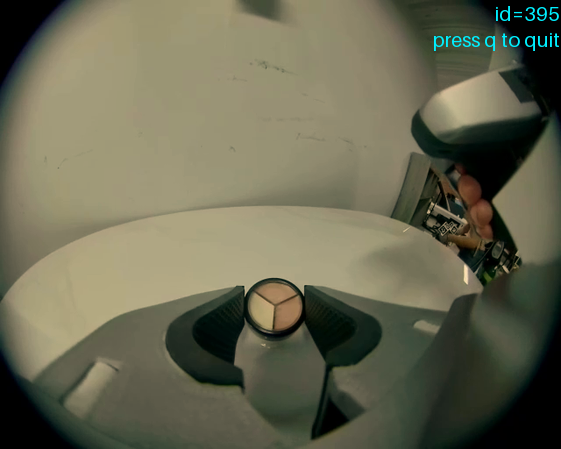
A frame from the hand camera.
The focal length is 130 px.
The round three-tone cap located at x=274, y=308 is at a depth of 3.8 inches.
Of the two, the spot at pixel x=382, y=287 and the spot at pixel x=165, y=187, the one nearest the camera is the spot at pixel x=382, y=287.
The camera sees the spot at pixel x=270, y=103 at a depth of 9.0 inches.
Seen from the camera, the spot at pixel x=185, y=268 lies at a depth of 5.5 inches.
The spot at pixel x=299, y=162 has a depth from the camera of 12.8 inches.
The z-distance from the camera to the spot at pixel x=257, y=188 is 12.3 inches.
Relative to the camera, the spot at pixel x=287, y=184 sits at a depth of 13.5 inches.
